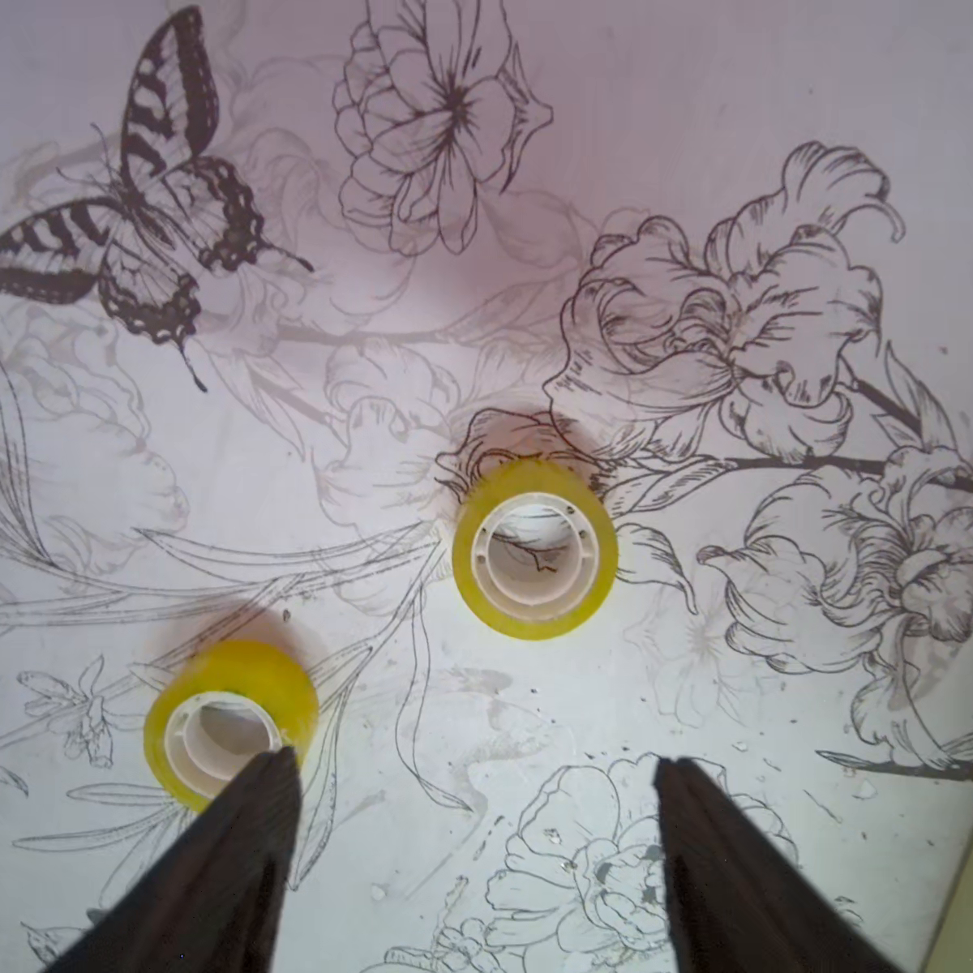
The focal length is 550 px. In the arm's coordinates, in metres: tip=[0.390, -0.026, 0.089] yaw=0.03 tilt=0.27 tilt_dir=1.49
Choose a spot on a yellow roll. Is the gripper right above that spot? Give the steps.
Yellow roll: at (533, 549)
Where the gripper would land: (470, 624)
Offset right in the image: about 0.019 m
Offset up in the image: about 0.015 m
Image right, in the arm's axes = (cos(yaw), sin(yaw)) = (cos(0.03), sin(0.03)) = (1.000, 0.030)
Image up, in the arm's axes = (-sin(yaw), cos(yaw)) = (-0.030, 1.000)
Move = offset right * image right + offset up * image up = 0.019 * (1.000, 0.030) + 0.015 * (-0.030, 1.000) = (0.019, 0.016) m
Goal = tip + move = (0.390, -0.026) + (0.019, 0.016) = (0.409, -0.010) m
Length of the move = sqrt(0.019^2 + 0.016^2) = 0.025 m
Lined up (within 0.02 m)? 0.025 >= 0.02, so no
